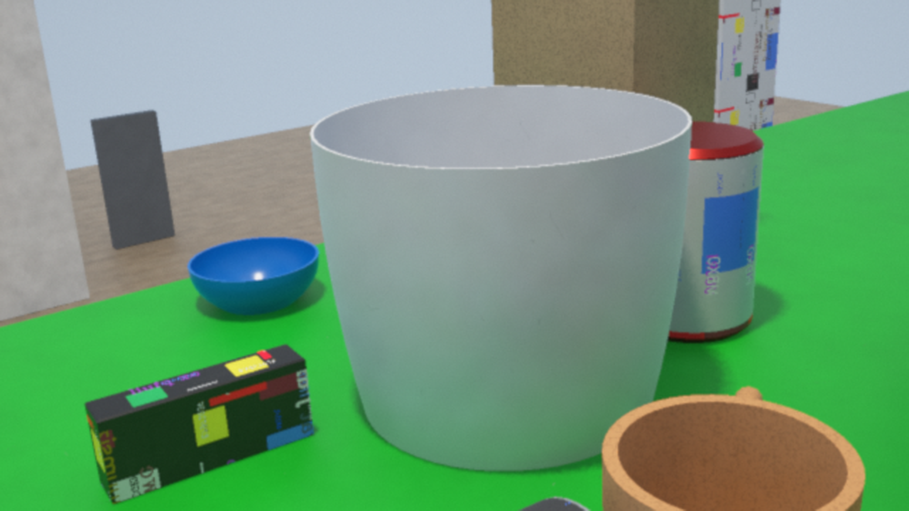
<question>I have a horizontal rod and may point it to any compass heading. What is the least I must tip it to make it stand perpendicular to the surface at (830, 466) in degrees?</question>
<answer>1</answer>
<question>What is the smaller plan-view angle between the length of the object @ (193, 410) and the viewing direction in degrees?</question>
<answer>58</answer>
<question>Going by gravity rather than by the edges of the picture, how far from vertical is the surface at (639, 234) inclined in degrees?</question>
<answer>2</answer>
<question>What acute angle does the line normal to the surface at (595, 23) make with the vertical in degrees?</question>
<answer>90</answer>
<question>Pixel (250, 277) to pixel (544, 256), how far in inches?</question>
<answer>13</answer>
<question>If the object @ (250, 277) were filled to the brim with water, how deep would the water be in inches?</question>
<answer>1</answer>
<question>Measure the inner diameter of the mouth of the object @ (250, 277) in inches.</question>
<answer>3</answer>
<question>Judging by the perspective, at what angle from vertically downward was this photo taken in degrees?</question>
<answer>70</answer>
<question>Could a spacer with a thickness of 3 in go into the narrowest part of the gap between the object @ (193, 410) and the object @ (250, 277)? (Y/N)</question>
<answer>Y</answer>
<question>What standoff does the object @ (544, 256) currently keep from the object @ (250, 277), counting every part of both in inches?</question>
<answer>3</answer>
